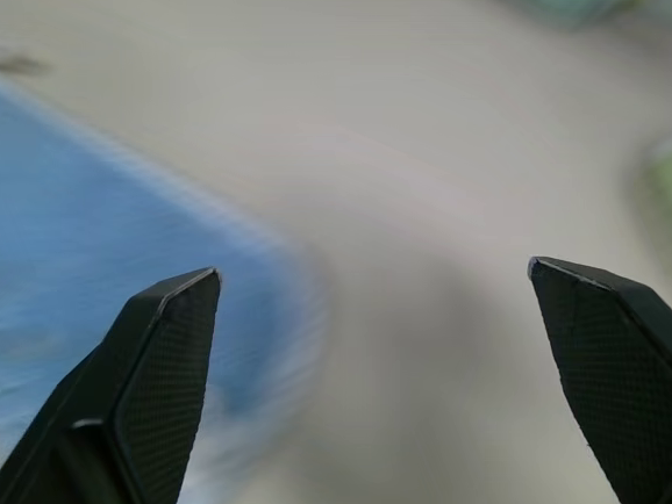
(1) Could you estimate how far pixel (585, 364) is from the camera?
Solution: Around 8.1 centimeters.
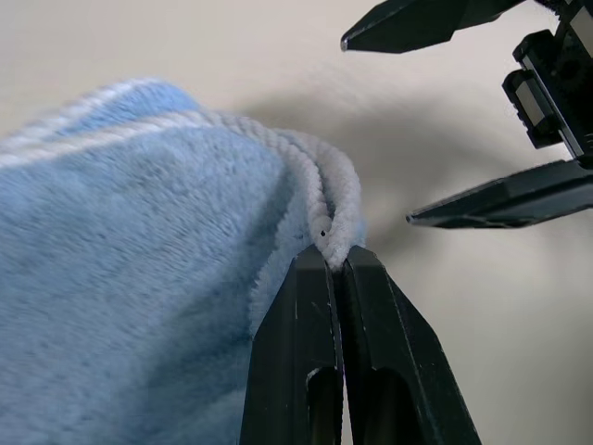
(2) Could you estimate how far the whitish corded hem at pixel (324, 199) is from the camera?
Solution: Around 10.6 centimeters.
